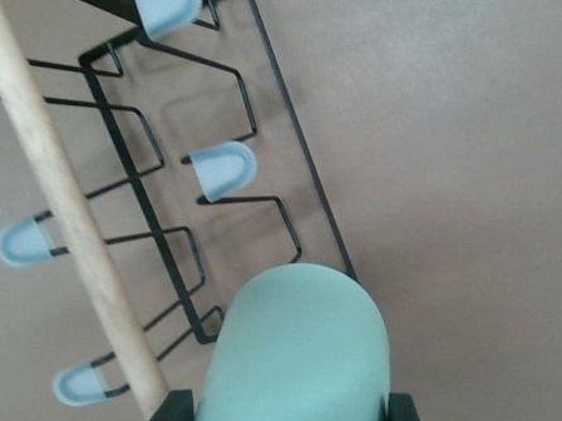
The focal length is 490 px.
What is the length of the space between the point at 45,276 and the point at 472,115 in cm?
35.3

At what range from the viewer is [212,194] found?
20.6 cm

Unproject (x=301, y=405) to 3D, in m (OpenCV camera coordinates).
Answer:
(0.006, 0.053, 0.130)

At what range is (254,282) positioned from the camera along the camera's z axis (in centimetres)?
20.4

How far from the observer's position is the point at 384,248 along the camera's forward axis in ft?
1.12

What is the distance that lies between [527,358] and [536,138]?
6.17 inches

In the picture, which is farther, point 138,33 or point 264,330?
point 138,33

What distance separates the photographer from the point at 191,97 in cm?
35.8

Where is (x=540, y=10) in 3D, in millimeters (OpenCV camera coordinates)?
(161, -125, 294)

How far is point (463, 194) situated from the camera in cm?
32.2

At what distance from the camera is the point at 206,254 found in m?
0.38

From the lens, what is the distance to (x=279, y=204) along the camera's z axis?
35.2 cm

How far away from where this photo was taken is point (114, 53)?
36.3cm

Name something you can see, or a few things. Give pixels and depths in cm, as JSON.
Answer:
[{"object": "prongs", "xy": [221, 172], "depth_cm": 20.5}, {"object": "cup", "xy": [291, 386], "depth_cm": 13.6}, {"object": "handle", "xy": [45, 174], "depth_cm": 18.9}]

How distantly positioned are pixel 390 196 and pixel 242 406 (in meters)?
0.23

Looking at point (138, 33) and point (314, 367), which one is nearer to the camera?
point (314, 367)

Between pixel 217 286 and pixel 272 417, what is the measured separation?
255mm

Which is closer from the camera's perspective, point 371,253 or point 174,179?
point 371,253
